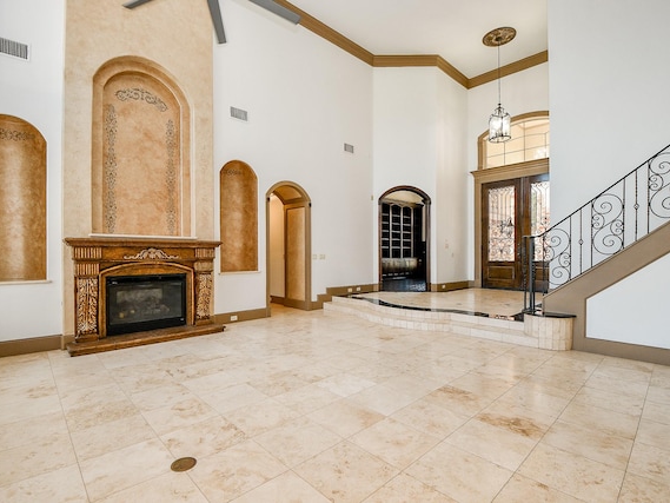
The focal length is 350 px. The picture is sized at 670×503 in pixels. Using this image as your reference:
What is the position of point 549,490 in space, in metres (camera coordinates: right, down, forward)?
(1.14, 1.27, 1.88)

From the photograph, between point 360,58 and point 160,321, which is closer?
point 160,321

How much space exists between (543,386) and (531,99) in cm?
805

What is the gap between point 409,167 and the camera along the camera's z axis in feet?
29.3

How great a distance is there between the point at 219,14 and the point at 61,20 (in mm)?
2051

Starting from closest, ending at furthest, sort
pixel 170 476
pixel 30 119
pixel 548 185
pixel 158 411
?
pixel 170 476 < pixel 158 411 < pixel 30 119 < pixel 548 185

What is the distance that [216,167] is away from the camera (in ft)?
19.7

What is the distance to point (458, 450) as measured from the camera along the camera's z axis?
2252 mm

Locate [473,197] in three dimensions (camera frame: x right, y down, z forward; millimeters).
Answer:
(3897, -1523, 9883)

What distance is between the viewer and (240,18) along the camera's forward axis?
20.8ft

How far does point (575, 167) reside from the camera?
553 cm

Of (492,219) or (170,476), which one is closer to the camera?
(170,476)

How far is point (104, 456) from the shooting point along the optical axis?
2.18m

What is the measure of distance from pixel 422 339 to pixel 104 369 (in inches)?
158

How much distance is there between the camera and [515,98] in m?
9.15

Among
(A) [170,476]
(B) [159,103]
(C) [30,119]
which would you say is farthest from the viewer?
(B) [159,103]

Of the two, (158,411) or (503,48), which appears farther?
(503,48)

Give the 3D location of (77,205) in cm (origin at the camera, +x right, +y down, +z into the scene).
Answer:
(-344, -61, 463)

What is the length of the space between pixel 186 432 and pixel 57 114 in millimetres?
4563

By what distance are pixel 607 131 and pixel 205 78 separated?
6349 millimetres

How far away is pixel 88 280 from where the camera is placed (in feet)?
15.1

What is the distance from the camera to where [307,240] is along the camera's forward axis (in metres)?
7.39

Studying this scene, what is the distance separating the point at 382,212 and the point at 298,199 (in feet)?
8.54
